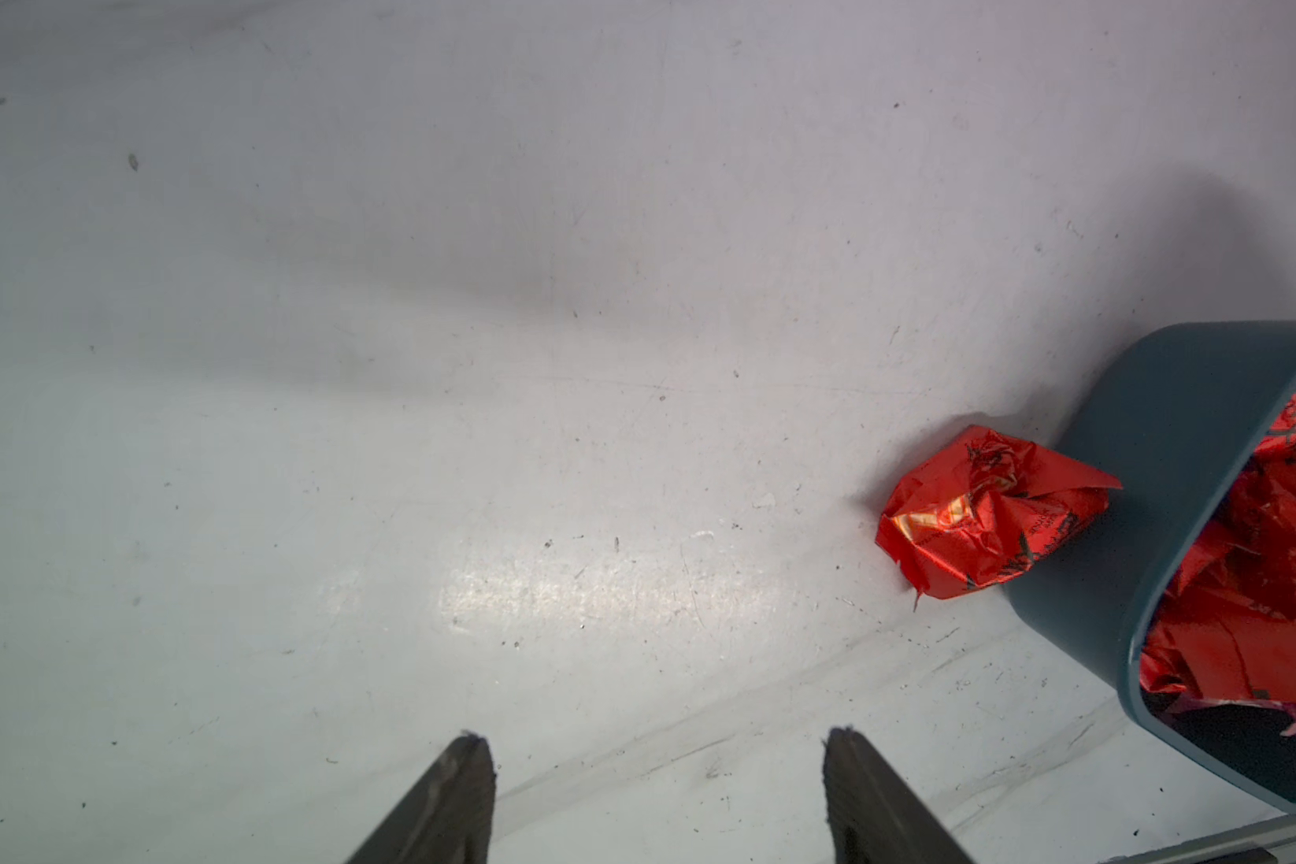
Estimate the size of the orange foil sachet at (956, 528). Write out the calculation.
True size ≈ 7.2 cm
Edges: (901, 570), (1058, 453)
Size in the image = sqrt((1058 - 901)^2 + (570 - 453)^2) = 196 px
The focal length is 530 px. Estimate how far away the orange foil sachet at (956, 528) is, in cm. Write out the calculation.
Distance = focal length * true size / size in the image = 530 * 7.2 / 196 = 19.5 cm
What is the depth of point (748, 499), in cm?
20.0
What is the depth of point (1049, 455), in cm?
20.6
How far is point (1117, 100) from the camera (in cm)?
19.9
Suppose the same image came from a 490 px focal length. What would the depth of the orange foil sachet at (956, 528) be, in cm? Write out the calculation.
Distance = focal length * true size / size in the image = 490 * 7.2 / 196 = 18.0 cm
